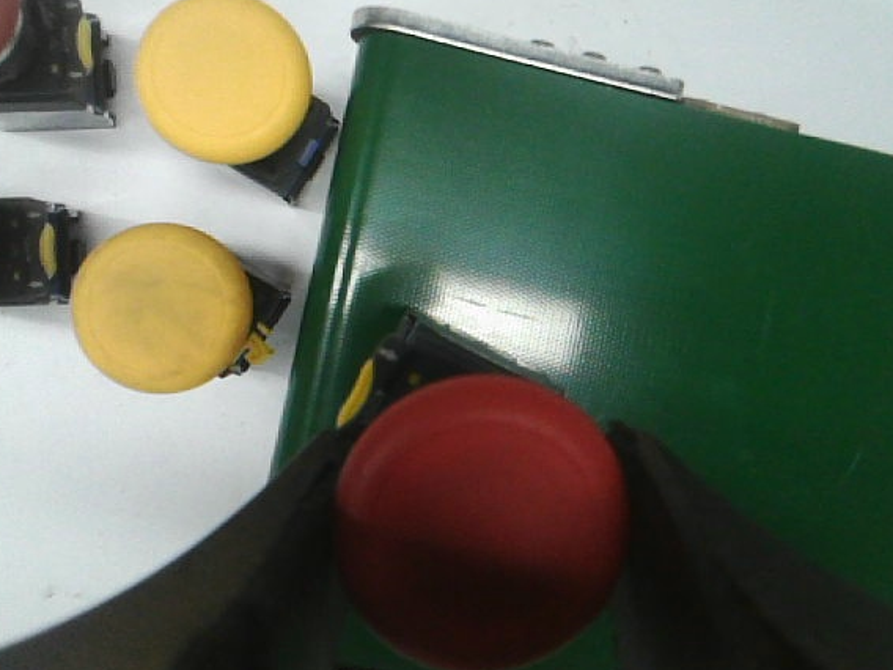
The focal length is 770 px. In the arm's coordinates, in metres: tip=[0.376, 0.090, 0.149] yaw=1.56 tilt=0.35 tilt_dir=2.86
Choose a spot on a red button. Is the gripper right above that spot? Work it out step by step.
Red button: pixel (481, 493)
Where the gripper would land: (478, 528)
Gap right in the picture ≈ -0.002 m
Gap up in the picture ≈ 0.011 m
Picture right, in the arm's axes = (cos(yaw), sin(yaw)) = (cos(1.56), sin(1.56)) = (0.011, 1.000)
Picture up, in the arm's axes = (-sin(yaw), cos(yaw)) = (-1.000, 0.011)
Move = gap right × picture right + gap up × picture up = -0.002 × (0.011, 1.000) + 0.011 × (-1.000, 0.011) = (-0.011, -0.002) m
Goal = tip + move = (0.376, 0.090) + (-0.011, -0.002) = (0.365, 0.088) m
Length of the move = √((-0.011)² + (-0.002)²) = 0.011 m
Lined up (within 0.02 m)? 0.011 < 0.02, so yes
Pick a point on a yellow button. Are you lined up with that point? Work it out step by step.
Yellow button: pixel (222, 63)
Where the gripper would land: (478, 528)
Gap right in the picture ≈ -0.052 m
Gap up in the picture ≈ 0.084 m
Picture right, in the arm's axes = (cos(yaw), sin(yaw)) = (cos(1.56), sin(1.56)) = (0.011, 1.000)
Picture up, in the arm's axes = (-sin(yaw), cos(yaw)) = (-1.000, 0.011)
Move = gap right × picture right + gap up × picture up = -0.052 × (0.011, 1.000) + 0.084 × (-1.000, 0.011) = (-0.085, -0.051) m
Goal = tip + move = (0.376, 0.090) + (-0.085, -0.051) = (0.291, 0.039) m
Length of the move = √((-0.085)² + (-0.051)²) = 0.099 m
Lined up (within 0.02 m)? 0.099 ≥ 0.02, so no
